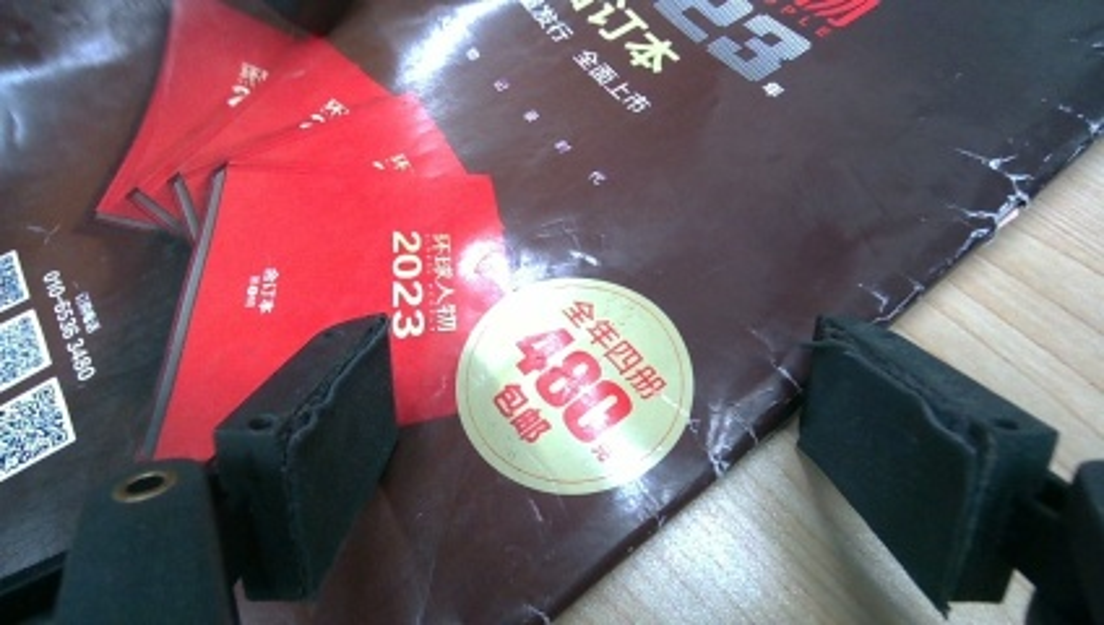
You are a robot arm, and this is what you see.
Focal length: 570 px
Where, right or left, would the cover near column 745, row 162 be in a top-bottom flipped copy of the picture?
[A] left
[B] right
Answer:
[B]
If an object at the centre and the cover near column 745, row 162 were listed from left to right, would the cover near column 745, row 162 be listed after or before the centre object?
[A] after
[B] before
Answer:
[A]
